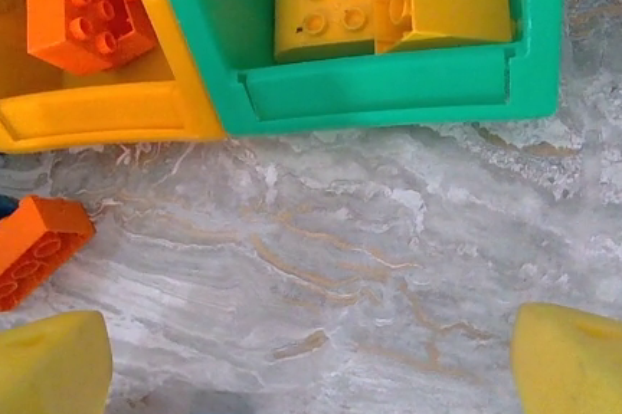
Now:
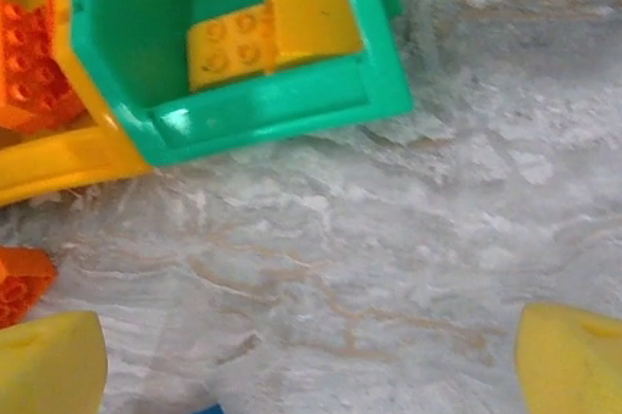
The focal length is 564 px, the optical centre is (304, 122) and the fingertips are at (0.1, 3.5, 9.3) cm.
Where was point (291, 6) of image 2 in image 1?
out of view
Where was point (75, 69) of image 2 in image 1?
[164, 15]
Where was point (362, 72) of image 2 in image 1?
[510, 67]
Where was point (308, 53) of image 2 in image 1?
[444, 35]
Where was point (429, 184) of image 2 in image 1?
[546, 197]
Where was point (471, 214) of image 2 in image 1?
[592, 238]
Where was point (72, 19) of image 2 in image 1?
out of view
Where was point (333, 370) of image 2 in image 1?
[410, 383]
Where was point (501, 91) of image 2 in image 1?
out of view
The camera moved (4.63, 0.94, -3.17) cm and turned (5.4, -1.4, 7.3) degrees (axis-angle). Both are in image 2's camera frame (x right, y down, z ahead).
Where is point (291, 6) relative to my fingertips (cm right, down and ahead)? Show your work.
In image 1: out of view, so can't triangulate
Depth ≈ 22.3 cm
Right of the camera = (x - centre x) * depth / focal length = (291 - 304) * 22.3 / 564 = -0.5 cm
Down from the camera = (y - centre y) * depth / focal length = (6 - 122) * 22.3 / 564 = -4.6 cm
Offset = (right, down, depth) - fingertips = (-0.5, -4.6, 22.3) - (0.1, 3.5, 9.3) = (-0.6, -8.1, 13.0) cm
If I closed now, would that point be between the fingertips? no
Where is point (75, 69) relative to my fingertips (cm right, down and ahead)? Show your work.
In image 1: (164, 15)
Lens distortion: small
With the camera's turn undone = (164, 15) rotated by (-5.4, 1.4, -7.3) degrees = (171, 87)
Parallax in x = 171 - 75 = 96 px
Pixels from centre = 171 - 304 = -133 px
Depth = (focal length * move right - pixels from centre * move ahead) / parallax = (564 * 4.63 - (-133) * (-3.17)) / 96 = (2611.32 - 421.61) / 96 = 2189.71 / 96 = 22.8 cm
Right of the camera = (x - centre x) * depth / focal length = (75 - 304) * 22.8 / 564 = -9.3 cm
Down from the camera = (y - centre y) * depth / focal length = (69 - 122) * 22.8 / 564 = -2.1 cm
Offset = (right, down, depth) - fingertips = (-9.3, -2.1, 22.8) - (0.1, 3.5, 9.3) = (-9.4, -5.6, 13.5) cm
If I closed now, would that point be between the fingertips? no
